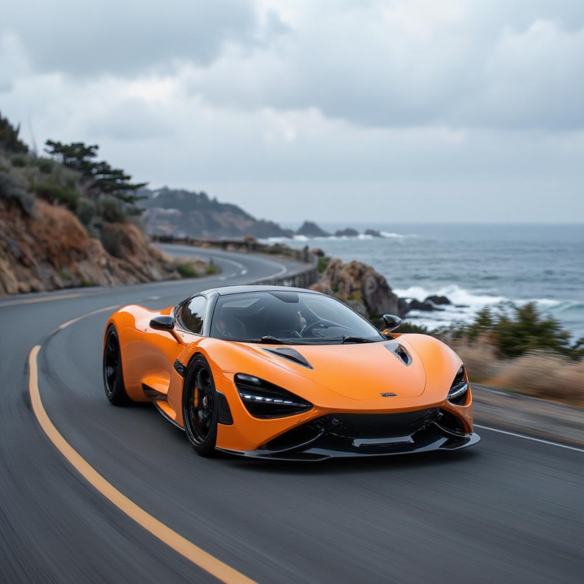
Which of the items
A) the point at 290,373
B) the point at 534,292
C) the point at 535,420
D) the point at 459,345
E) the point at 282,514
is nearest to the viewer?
the point at 282,514

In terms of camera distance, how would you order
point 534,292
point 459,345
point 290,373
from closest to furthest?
point 290,373, point 459,345, point 534,292

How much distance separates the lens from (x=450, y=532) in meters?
4.15

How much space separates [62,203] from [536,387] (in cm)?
2848

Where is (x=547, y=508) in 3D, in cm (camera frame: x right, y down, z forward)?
(157, 133, 461)

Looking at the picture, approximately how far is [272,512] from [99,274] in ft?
92.2

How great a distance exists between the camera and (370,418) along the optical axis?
5.05 metres

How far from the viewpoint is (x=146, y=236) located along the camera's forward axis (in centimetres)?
4191

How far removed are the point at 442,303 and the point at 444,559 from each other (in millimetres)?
43763

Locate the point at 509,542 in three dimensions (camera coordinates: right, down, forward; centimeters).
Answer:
(116, 134, 401)

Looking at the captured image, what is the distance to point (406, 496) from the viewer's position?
4.74 m

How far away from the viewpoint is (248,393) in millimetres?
5285

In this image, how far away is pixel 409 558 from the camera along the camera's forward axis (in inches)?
149

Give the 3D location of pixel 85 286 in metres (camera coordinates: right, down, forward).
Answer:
(-8.12, -0.21, 29.58)

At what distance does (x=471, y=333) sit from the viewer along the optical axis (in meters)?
11.4

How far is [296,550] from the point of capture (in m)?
3.88

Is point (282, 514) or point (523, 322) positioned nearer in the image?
point (282, 514)

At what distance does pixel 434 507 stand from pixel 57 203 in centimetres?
3057

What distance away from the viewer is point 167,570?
3.63 m

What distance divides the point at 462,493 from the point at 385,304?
90.1ft

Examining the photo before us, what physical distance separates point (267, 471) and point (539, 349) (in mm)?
5955

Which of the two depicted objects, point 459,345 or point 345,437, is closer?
point 345,437

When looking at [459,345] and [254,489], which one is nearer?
[254,489]
